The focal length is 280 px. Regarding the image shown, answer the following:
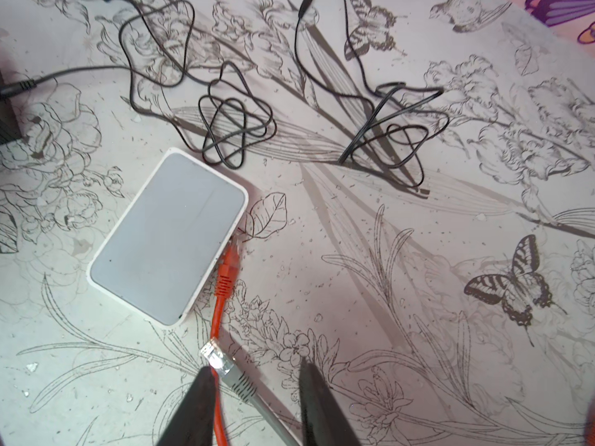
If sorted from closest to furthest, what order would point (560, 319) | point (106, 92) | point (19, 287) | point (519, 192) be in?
point (19, 287) → point (106, 92) → point (560, 319) → point (519, 192)

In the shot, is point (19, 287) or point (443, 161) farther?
point (443, 161)

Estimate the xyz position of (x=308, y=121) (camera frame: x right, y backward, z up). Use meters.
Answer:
(0.008, -0.255, 0.085)

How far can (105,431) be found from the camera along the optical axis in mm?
159

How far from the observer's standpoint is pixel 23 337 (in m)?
0.16

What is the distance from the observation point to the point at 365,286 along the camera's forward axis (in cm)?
23.0

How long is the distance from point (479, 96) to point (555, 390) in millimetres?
251

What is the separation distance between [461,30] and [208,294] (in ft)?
1.21

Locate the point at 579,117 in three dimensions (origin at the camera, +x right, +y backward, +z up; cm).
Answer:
(29.2, -34.4, 10.4)

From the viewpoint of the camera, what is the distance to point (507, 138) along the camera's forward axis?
30.9 centimetres

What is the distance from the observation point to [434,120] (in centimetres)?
29.2

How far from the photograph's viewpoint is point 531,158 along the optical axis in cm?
31.1

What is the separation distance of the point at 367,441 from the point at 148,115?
0.920ft

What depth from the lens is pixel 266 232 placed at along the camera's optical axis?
219 mm

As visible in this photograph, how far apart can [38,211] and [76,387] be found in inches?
4.59

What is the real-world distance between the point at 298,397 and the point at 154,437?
0.10 m

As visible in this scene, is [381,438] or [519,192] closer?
[381,438]

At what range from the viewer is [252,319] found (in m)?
0.20

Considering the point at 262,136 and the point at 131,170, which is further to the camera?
the point at 262,136

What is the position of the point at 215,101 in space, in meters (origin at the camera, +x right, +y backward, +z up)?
(-0.073, -0.235, 0.098)

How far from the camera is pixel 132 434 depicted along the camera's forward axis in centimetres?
16.3

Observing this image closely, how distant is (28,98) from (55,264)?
0.428 feet

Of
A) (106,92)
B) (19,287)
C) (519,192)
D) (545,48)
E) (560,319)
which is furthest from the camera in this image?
(545,48)
